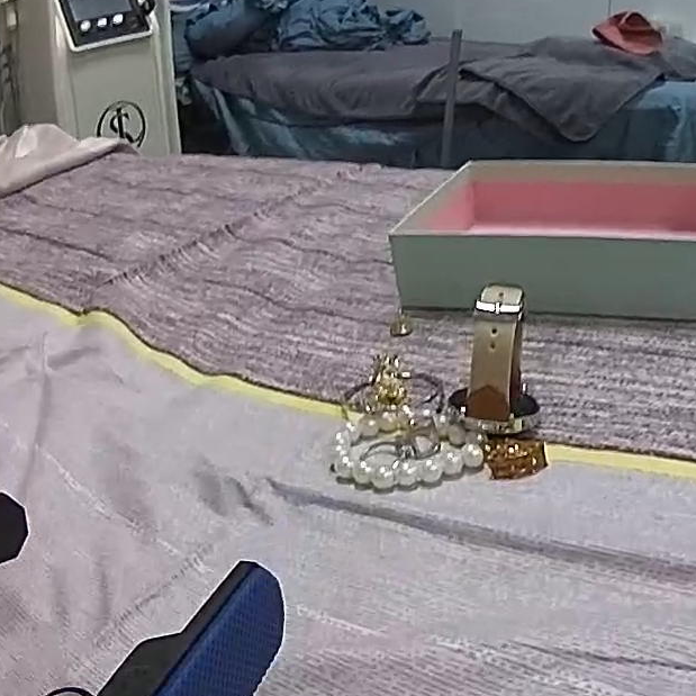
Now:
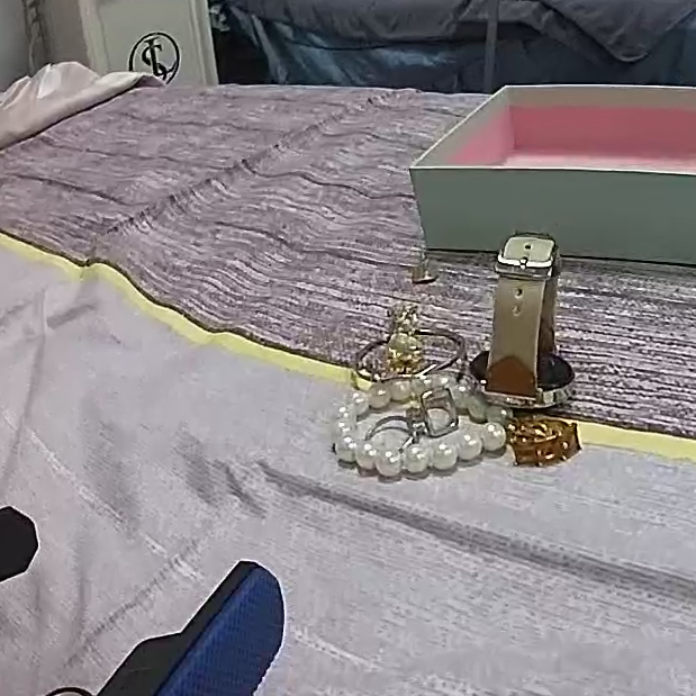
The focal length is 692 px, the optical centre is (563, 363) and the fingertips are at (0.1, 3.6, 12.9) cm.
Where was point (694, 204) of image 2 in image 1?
[640, 265]
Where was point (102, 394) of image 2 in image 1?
[112, 424]
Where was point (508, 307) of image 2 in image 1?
[484, 344]
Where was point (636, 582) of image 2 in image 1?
[601, 561]
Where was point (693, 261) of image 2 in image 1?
[639, 314]
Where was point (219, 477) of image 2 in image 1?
[230, 491]
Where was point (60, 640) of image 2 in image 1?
[84, 627]
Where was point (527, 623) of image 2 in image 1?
[511, 596]
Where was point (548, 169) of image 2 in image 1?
[509, 235]
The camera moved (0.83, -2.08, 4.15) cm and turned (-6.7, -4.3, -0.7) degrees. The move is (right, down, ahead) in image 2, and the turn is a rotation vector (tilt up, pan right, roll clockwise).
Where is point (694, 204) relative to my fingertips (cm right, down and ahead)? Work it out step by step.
In image 1: (640, 265)
Lens distortion: too large to triangulate
Depth by eye ≈ 31.0 cm
Right of the camera ≈ 6.0 cm
Down from the camera ≈ -7.4 cm
Offset = (right, down, depth) - fingertips = (6.0, -7.4, 31.0) - (0.1, 3.6, 12.9) = (5.9, -11.0, 18.1) cm
Would closing now pinch that exact spot? no
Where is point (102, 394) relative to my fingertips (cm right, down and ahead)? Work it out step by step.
In image 1: (112, 424)
Lens distortion: large, but it mostly cancels out here
Without the rotation = (112, 424) rotated by (6.7, 4.3, 0.7) degrees = (184, 337)
Parallax in x = 184 - 102 = 82 px
Pixels from centre = 184 - 563 = -379 px
Depth = (focal length * move right - pixels from centre * move ahead) / parallax = (692 * 0.83 - (-379) * 4.15) / 82 = (574.36 - (-1572.85)) / 82 = 2147.21 / 82 = 26.2 cm
Right of the camera ≈ -20.9 cm
Down from the camera ≈ 1.4 cm
Offset = (right, down, depth) - fingertips = (-20.9, 1.4, 26.2) - (0.1, 3.6, 12.9) = (-21.0, -2.2, 13.3) cm
Would closing now pinch that exact spot? no
